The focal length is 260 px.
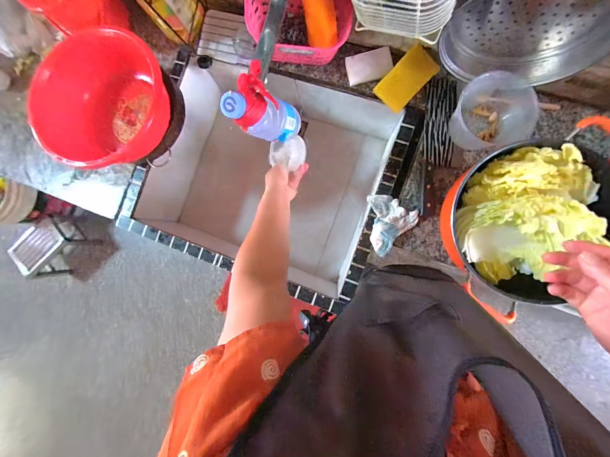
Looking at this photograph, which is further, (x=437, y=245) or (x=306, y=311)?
(x=306, y=311)

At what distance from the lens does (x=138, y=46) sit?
554mm

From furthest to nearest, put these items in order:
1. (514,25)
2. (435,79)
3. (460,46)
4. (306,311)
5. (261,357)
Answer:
1. (306,311)
2. (435,79)
3. (460,46)
4. (514,25)
5. (261,357)

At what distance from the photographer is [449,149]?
1.914 ft

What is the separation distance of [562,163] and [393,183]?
0.293 metres

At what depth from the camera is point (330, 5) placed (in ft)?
1.597

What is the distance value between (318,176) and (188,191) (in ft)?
1.482

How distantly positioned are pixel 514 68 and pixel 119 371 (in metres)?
2.157

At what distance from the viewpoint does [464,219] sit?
0.514 metres

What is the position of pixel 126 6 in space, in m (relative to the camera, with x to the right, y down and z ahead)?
(-0.453, -0.565, 0.665)

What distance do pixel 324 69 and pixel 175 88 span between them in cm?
38.1

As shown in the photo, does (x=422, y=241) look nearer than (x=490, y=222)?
No

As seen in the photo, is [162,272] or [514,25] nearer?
[514,25]

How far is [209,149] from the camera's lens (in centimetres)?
91.5

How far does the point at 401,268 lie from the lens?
1.692 ft

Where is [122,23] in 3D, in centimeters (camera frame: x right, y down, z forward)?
(-46.1, -52.0, 66.2)

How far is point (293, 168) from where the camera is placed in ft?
1.980

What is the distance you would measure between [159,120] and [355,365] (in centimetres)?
63.5

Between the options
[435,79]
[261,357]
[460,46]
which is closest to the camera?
[261,357]

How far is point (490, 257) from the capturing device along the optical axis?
1.733ft

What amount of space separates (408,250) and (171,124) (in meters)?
0.652

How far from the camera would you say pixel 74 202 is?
73.2cm

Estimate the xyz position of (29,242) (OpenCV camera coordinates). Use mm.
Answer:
(-1384, 69, 1315)
